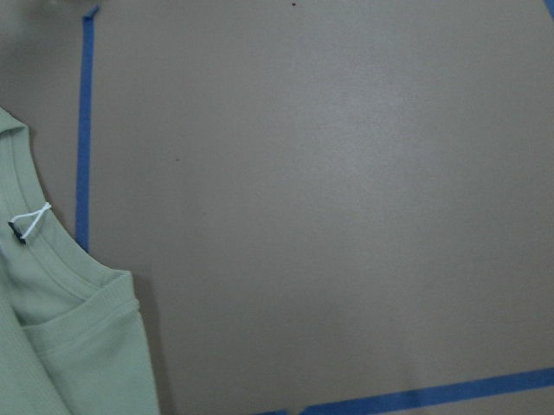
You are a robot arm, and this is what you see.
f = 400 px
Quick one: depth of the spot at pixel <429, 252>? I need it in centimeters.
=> approx. 26.7 centimeters
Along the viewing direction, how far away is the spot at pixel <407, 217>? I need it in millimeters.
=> approx. 277 millimeters
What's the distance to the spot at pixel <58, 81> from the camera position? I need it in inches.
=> approx. 13.4 inches
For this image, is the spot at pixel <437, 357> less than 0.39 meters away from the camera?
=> yes
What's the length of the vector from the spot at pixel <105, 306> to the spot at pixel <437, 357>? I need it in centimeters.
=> approx. 21.4 centimeters
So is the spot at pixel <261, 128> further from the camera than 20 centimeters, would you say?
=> yes
